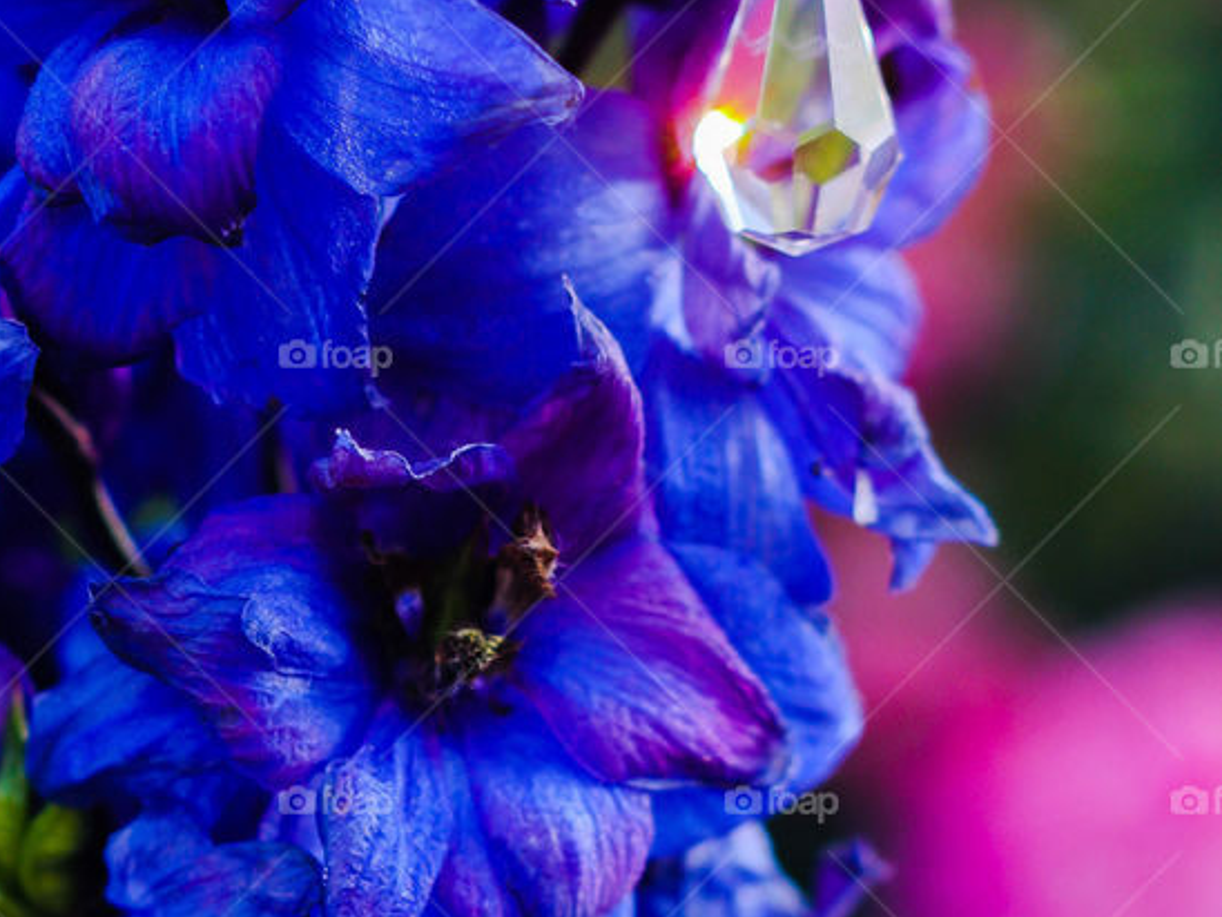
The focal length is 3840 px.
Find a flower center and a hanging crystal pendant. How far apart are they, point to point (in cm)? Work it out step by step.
Flower center: pixel (467, 603), depth ≈ 32.2 cm
Hanging crystal pendant: pixel (801, 83), depth ≈ 33.9 cm
Offset in the image plane ≈ 5.3 cm
Depth offset = 33.9 - 32.2 = 1.7 cm
Straight-line distance = √(offset in the image plane² + depth offset²) = √(5.3² + 1.7²) = 5.6 cm
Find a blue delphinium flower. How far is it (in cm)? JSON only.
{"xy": [462, 681], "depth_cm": 31.9}
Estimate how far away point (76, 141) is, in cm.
30.2
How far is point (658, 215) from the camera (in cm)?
33.4
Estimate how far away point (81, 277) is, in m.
0.31
